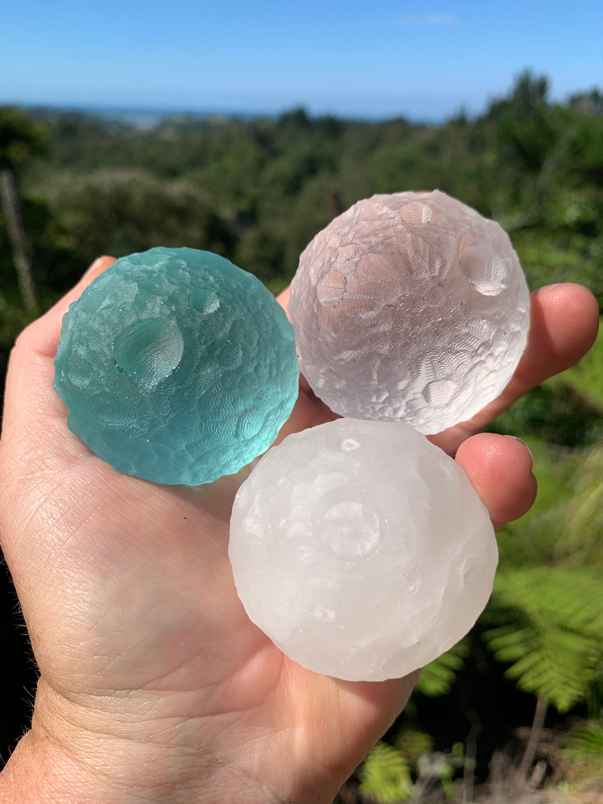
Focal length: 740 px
Query: Where along the depth axis is pixel (44, 377), counting from the camera? Tell me briefly.
Result: 173 mm or so.
Query: Compute the depth of pixel (353, 292) in camera coordinates. Tell me briefly.
Result: Roughly 165 mm.
Query: Estimate the camera's range to the teal glass moon sphere at pixel (177, 366). Tell me briefly.
Result: 154 mm from the camera.
Query: Depth check: which is nearer the camera, the textured sphere at pixel (362, 549) or pixel (111, 430)? Tell me briefly.
Result: Looks like the textured sphere at pixel (362, 549).
Query: What distance is there between the teal glass moon sphere at pixel (177, 366) and pixel (441, 342)? Tell me briefly.
Result: It's about 59 mm.
